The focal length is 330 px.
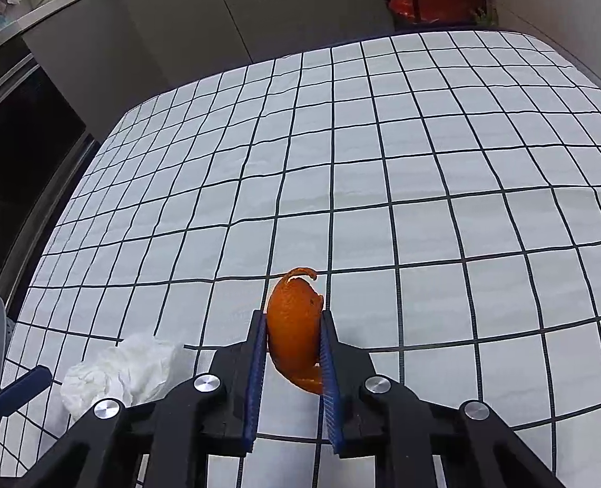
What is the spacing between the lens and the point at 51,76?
1.891 ft

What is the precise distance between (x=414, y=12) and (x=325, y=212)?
2.225ft

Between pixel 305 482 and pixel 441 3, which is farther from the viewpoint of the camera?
pixel 441 3

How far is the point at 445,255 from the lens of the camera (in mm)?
172

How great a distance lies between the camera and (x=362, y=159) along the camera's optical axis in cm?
23.6

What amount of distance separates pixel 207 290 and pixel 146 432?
0.148 meters

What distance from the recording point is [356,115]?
0.272m

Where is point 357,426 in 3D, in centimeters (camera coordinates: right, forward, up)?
(1.4, 6.7, -4.3)

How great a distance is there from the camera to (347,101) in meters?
0.288

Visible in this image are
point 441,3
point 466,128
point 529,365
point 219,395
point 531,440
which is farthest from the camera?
point 441,3

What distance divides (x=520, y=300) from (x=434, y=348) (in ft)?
0.182

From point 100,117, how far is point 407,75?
870 millimetres

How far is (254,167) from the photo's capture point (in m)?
0.268

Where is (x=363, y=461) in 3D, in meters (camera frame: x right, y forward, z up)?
(0.030, 0.123, -0.100)

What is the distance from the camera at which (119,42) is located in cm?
81.8

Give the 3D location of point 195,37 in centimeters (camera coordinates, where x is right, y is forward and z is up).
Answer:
(-37.3, 95.7, 75.3)

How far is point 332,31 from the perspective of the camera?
3.064ft

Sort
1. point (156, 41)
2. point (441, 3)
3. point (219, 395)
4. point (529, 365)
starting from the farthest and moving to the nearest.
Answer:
point (156, 41)
point (441, 3)
point (529, 365)
point (219, 395)

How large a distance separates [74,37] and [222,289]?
0.973 m

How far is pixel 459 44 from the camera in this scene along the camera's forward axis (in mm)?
303

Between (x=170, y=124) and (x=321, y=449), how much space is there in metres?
0.404

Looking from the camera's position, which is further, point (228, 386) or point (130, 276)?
point (130, 276)

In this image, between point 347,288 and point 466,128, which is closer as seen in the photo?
point 347,288
